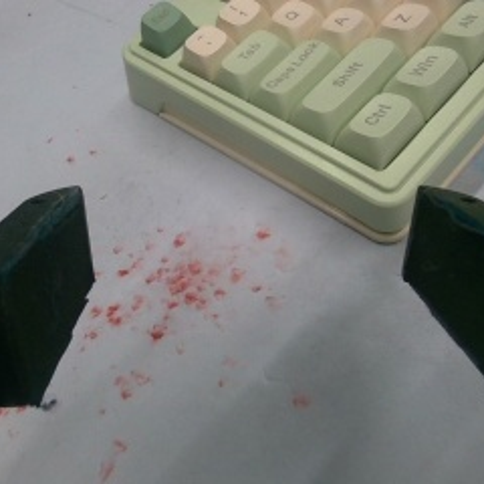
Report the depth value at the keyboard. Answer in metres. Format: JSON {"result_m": 0.137}
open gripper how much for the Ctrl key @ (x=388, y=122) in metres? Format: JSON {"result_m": 0.023}
